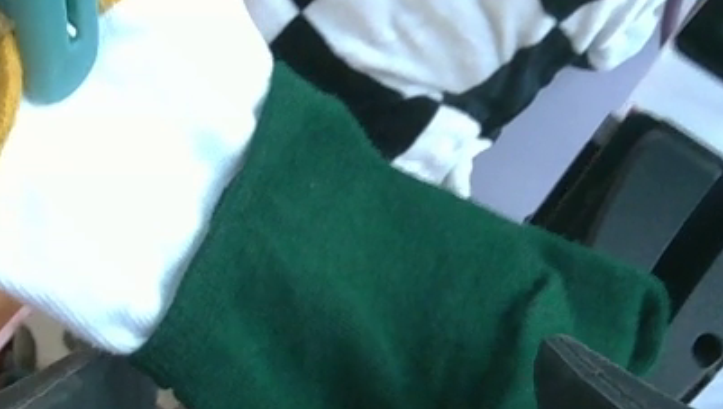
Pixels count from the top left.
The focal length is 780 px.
Q: Point [258, 17] vs point [123, 118]: is the first one nearer the camera?
A: No.
Q: How far off is point [193, 72] from whoever took this picture? Answer in a sentence.
A: The distance between the lens and point [193, 72] is 133 mm.
Q: If I'm looking through this camera, how far away is point [168, 318]? Answer in a sentence.
A: The distance from the camera to point [168, 318] is 139 mm.
